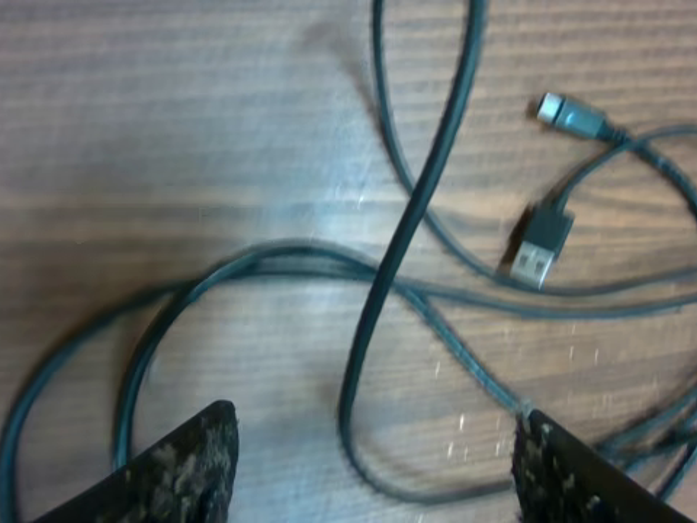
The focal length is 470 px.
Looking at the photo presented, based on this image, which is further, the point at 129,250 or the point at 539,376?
the point at 539,376

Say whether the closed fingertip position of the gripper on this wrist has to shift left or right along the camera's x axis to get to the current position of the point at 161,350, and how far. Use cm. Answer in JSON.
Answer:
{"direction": "left", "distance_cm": 6.1}

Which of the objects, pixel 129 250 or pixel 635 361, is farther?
pixel 635 361

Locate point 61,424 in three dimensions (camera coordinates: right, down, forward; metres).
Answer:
(-0.080, 0.046, 0.137)

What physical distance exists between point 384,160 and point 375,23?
4.5 cm

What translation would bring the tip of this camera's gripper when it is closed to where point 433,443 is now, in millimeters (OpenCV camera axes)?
(24, 31, 71)

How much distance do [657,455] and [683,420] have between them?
0.067 ft

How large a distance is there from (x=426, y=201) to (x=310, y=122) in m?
0.047

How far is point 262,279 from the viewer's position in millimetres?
149

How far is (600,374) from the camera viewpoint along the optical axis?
0.606ft

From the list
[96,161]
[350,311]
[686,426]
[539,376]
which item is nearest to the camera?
[96,161]

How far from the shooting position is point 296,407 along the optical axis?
0.153 meters

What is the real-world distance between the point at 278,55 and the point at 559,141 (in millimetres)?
108

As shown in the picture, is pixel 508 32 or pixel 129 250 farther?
pixel 508 32

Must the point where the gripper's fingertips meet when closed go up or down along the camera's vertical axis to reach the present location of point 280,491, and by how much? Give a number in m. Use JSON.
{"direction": "down", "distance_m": 0.040}

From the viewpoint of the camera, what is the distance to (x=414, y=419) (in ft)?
0.538

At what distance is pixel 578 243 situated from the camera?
18.0 cm

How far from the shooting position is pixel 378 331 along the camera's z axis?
15.9 cm

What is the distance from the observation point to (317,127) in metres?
0.152

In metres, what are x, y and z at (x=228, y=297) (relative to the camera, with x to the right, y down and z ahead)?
(-0.036, 0.011, 0.147)

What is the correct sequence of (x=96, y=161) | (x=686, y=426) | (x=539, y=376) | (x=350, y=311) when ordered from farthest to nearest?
(x=686, y=426), (x=539, y=376), (x=350, y=311), (x=96, y=161)

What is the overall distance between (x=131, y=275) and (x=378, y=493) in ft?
0.351

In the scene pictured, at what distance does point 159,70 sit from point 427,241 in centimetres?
9.8

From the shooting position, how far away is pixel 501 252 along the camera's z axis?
0.171m

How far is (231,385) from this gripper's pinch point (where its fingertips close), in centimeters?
6.8

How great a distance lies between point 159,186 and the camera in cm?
14.1

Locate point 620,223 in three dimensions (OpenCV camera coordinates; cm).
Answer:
(11.2, -1.6, 18.5)
